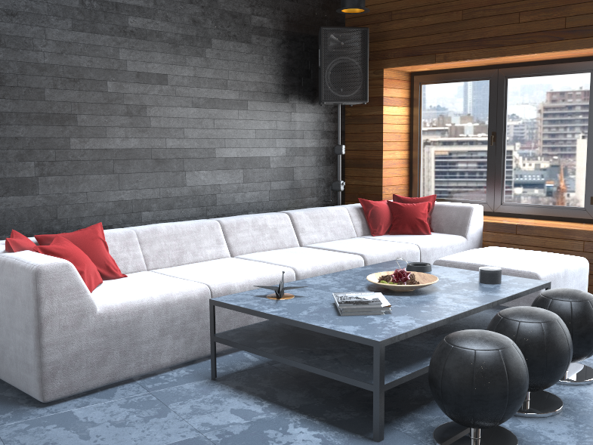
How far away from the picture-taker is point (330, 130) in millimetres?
6849

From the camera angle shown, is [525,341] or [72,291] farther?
[72,291]

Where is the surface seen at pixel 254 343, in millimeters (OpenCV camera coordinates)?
(-206, 603, 3344)

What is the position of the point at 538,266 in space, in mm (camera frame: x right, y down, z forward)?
(1550, 280, 4211)

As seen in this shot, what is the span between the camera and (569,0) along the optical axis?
17.2ft

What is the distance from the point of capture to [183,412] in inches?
122

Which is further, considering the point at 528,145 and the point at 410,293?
the point at 528,145

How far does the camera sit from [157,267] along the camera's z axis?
432 centimetres

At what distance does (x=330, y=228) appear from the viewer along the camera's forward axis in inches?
217

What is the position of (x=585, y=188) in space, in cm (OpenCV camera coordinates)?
(251, -30, 572)

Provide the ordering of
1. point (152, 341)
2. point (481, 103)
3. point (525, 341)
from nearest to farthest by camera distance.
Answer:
point (525, 341) < point (152, 341) < point (481, 103)

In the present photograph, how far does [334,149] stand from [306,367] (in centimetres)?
375

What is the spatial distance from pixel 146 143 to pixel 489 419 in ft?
12.1

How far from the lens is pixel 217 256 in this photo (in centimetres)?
465

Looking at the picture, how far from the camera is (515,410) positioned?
2.58 meters

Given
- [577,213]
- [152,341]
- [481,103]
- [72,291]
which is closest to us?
[72,291]

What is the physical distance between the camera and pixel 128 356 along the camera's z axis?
346 centimetres

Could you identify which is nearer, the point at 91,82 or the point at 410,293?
the point at 410,293

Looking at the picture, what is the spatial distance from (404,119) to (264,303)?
4.02 meters

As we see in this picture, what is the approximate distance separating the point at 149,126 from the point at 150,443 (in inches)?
123

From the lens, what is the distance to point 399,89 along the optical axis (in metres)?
6.79

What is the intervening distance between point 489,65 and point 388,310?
393cm

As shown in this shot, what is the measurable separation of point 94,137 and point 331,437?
318cm
